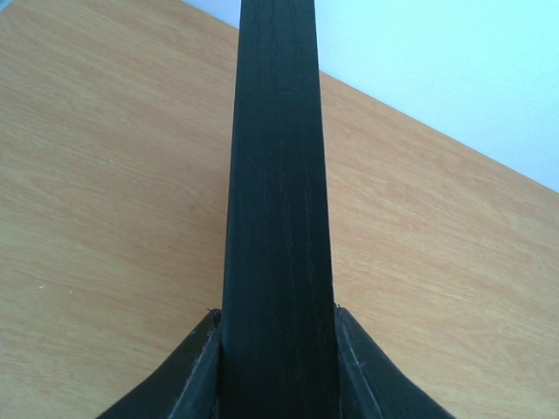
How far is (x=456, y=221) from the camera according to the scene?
1.868 feet

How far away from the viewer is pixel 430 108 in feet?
1.98

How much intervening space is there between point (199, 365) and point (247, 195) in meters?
0.04

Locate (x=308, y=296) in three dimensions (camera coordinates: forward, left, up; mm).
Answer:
(80, -7, -21)

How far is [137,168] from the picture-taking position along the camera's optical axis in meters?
0.41

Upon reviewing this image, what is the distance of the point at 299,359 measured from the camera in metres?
0.07

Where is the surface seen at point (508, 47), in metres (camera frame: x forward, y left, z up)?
(0.476, -0.326, 0.224)

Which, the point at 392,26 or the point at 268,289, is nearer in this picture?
the point at 268,289

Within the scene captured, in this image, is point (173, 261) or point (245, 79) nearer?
point (245, 79)

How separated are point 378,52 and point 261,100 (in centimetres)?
50.4

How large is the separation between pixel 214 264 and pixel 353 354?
34.7 centimetres

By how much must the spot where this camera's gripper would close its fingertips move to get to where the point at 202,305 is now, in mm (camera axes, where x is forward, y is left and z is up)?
(282, 83, -76)

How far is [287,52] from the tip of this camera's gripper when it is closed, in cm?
8.9

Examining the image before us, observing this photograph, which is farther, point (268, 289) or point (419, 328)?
point (419, 328)

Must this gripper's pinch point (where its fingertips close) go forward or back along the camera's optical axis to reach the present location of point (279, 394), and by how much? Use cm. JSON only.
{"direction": "back", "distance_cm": 2.5}

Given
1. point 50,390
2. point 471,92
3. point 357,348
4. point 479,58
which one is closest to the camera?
point 357,348

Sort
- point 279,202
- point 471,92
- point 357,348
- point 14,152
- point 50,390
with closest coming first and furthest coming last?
point 357,348, point 279,202, point 50,390, point 14,152, point 471,92

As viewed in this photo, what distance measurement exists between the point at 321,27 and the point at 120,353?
1.677 feet

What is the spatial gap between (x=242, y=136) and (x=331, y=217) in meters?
0.39

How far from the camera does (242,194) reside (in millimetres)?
92

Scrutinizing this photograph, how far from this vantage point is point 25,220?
1.137 feet

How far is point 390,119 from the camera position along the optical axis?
1.996 ft

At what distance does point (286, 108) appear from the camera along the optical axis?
0.11 meters

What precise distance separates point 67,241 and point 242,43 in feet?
1.07

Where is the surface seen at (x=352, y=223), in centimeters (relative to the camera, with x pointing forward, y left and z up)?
(49.3, -10.9, -2.3)

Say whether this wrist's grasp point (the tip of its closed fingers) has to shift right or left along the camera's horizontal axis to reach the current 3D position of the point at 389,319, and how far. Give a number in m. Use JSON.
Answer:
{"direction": "right", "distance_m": 0.151}

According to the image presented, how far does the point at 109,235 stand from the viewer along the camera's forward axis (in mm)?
369
